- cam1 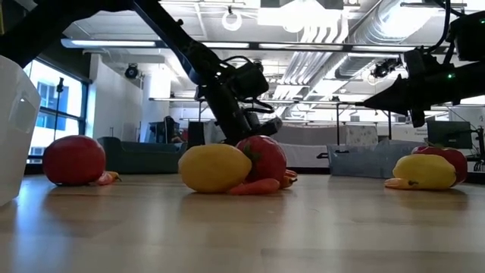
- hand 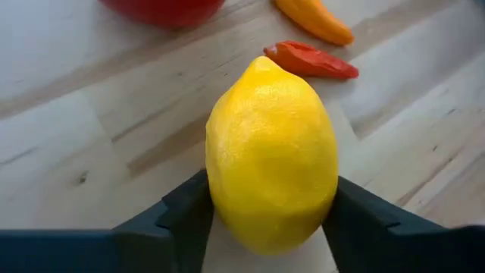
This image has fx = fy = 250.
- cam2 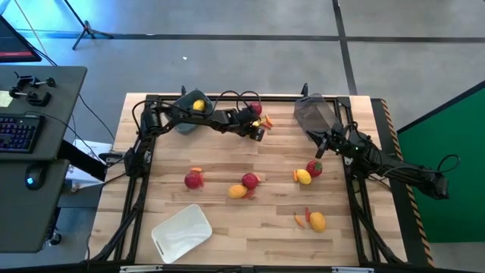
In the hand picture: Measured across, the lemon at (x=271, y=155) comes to 45 millimeters.
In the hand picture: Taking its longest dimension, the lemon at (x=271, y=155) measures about 69 millimeters.
